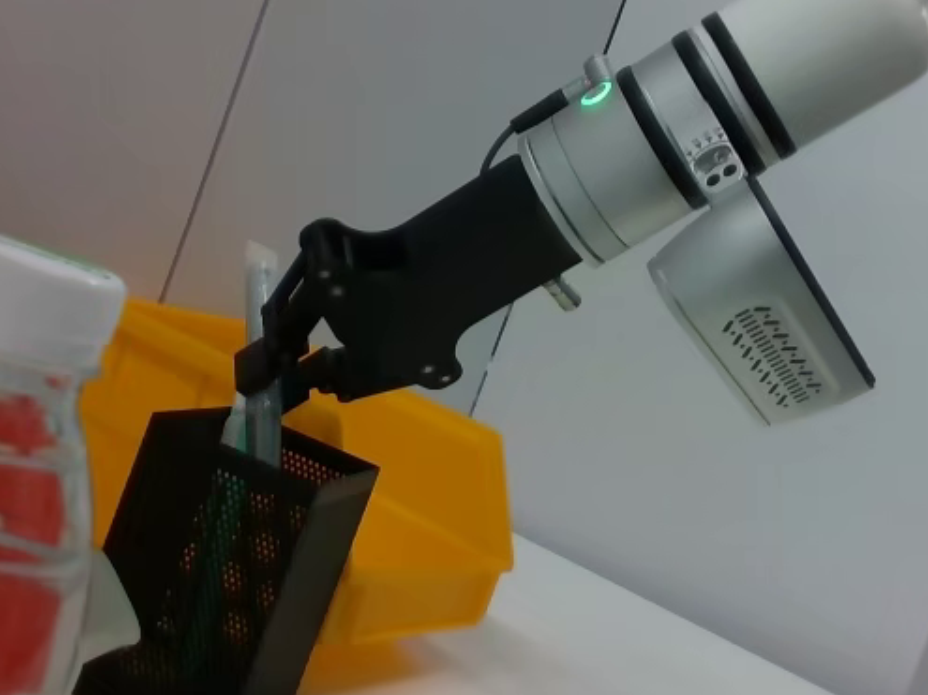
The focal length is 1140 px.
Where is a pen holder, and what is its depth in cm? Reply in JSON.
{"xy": [225, 547], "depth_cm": 41.4}
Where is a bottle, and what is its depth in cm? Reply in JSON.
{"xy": [25, 319], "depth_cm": 20.1}
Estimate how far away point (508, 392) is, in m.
1.004
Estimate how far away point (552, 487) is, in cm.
98.0
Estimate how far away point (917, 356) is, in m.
0.876
